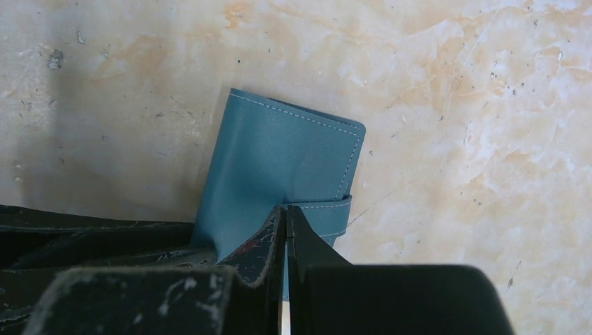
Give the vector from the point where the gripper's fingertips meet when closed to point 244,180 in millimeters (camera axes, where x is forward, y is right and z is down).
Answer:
(2, -22, -15)

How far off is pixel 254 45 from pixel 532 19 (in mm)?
173

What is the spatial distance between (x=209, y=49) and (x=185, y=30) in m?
0.014

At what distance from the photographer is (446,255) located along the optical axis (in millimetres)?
208

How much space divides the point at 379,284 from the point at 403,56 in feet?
0.549

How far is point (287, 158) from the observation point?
15.2 centimetres

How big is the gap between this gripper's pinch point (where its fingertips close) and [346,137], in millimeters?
49

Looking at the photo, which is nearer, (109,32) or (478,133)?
(109,32)

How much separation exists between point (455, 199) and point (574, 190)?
0.336 feet

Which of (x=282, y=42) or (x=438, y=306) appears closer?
(x=438, y=306)

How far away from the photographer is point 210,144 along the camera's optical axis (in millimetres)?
159

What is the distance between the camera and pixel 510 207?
212 mm

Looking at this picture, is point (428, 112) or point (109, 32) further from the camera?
point (428, 112)

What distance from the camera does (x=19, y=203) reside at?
0.145 m

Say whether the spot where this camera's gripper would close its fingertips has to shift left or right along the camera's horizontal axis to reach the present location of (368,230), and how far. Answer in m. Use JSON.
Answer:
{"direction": "right", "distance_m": 0.050}

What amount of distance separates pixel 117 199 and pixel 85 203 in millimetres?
15

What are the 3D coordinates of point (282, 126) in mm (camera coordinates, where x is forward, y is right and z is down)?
(148, -7, -21)

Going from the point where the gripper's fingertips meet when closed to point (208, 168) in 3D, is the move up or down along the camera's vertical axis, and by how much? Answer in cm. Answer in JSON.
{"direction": "up", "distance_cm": 2.1}

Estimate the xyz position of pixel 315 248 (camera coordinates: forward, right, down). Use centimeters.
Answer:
(9.0, 0.6, 2.4)

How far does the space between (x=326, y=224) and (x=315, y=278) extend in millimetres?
135

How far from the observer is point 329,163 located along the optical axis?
158 millimetres

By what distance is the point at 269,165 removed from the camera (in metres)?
0.151

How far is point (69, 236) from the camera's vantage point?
0.366ft

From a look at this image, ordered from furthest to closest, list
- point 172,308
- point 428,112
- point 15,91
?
1. point 428,112
2. point 15,91
3. point 172,308

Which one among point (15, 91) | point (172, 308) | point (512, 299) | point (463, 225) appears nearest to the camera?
point (172, 308)

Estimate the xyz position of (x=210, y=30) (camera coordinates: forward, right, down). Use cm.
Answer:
(14.7, -4.2, -6.8)

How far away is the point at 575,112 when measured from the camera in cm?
20.7
